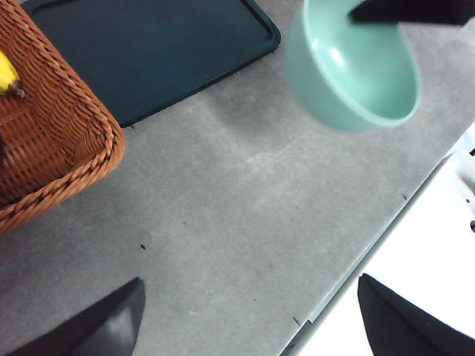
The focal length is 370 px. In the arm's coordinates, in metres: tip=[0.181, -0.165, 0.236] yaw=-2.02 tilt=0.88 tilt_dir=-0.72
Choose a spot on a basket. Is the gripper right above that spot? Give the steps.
Basket: at (51, 139)
Going straight down, the gripper lands at: (175, 350)
Offset right in the picture ≈ -0.126 m
Offset up in the picture ≈ 0.166 m
Picture right, in the arm's axes = (cos(yaw), sin(yaw)) = (cos(-2.02), sin(-2.02)) = (-0.434, -0.901)
Picture up, in the arm's axes = (-sin(yaw), cos(yaw)) = (0.901, -0.434)
Move = offset right * picture right + offset up * picture up = -0.126 * (-0.434, -0.901) + 0.166 * (0.901, -0.434) = (0.204, 0.041) m
Target = tip + move = (0.181, -0.165) + (0.204, 0.041) = (0.385, -0.124) m
Distance to move = sqrt(0.204^2 + 0.041^2) = 0.208 m
Lined up (within 0.02 m)? 0.208 >= 0.02, so no
